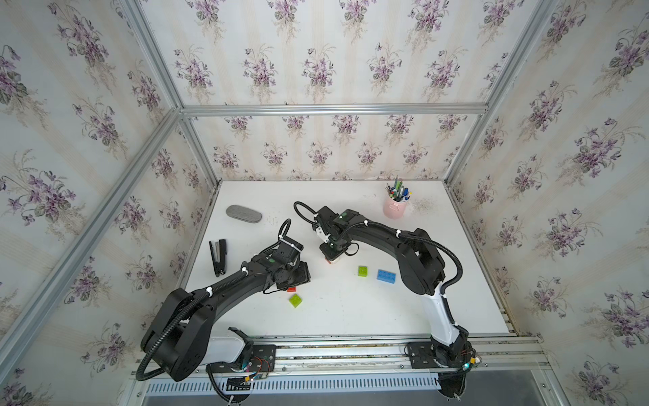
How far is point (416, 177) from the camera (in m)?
1.269
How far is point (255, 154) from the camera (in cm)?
113.9
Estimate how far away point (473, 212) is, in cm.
110.9
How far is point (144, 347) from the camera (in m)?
0.419
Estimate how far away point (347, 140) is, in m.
1.106
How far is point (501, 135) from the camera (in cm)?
92.9
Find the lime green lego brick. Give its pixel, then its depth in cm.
(295, 300), 84.0 cm
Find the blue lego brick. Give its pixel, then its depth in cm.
(382, 275), 89.7 cm
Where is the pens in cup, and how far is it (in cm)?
(398, 193), 105.8 cm
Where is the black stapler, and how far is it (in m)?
(219, 248), 0.955 m
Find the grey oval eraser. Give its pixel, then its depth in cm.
(242, 212), 104.6 cm
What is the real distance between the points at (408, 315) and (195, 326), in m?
0.673
